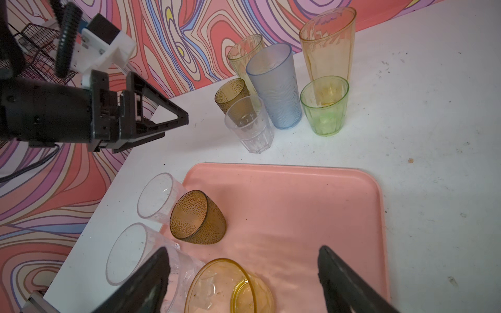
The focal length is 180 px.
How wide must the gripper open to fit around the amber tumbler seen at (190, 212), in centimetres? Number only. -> 9.3
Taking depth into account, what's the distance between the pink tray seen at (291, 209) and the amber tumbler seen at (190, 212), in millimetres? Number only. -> 170
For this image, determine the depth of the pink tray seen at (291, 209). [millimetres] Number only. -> 285
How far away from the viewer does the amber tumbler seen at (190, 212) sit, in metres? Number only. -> 0.303
